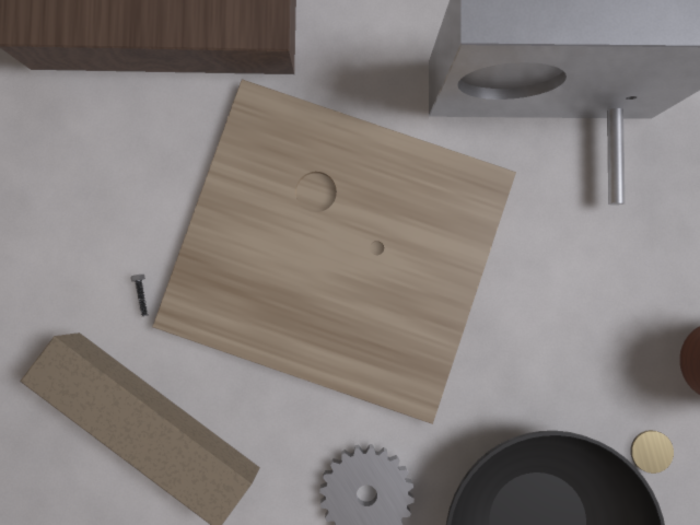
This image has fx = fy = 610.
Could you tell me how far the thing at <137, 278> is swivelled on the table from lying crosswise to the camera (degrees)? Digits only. 79
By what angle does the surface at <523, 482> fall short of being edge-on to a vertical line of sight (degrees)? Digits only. 90
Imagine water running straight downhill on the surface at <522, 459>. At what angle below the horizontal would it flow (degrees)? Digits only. 32
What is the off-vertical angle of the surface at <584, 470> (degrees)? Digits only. 56
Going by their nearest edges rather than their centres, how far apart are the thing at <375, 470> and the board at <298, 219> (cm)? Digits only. 2.0
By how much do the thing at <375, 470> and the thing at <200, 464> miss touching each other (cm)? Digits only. 3.1
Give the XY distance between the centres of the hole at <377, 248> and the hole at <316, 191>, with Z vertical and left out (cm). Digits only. 4.2
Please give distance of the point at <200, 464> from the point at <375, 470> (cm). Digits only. 8.4
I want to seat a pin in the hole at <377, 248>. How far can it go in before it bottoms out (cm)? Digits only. 0.3
